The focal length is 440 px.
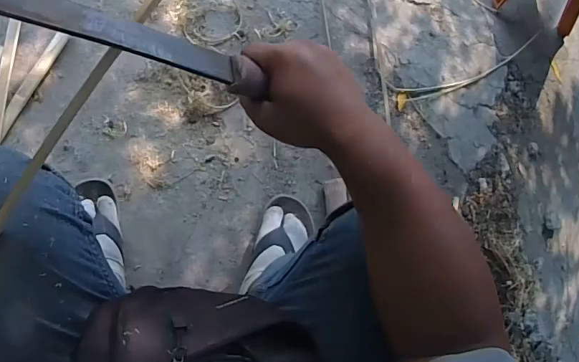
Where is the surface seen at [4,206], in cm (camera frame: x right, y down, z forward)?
(-21.9, 2.4, 29.2)

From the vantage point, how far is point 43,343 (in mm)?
329

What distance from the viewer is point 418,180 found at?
0.355 meters

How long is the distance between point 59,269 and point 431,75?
92.8 cm

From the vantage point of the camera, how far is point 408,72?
99.4 centimetres

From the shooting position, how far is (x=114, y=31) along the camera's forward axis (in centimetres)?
28.7

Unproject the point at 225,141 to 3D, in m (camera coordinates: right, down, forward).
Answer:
(-0.122, -0.074, 0.829)

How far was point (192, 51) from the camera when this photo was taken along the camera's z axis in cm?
33.3

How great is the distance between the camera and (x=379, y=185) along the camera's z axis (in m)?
0.355

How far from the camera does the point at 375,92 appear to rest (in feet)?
3.158

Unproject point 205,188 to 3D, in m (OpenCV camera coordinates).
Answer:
(-0.153, 0.014, 0.792)

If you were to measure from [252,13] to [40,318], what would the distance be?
2.513 feet

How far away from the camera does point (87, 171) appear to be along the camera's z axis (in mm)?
717

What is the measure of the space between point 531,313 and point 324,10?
930mm

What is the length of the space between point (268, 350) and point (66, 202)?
22.9 cm

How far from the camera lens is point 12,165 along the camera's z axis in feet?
1.084
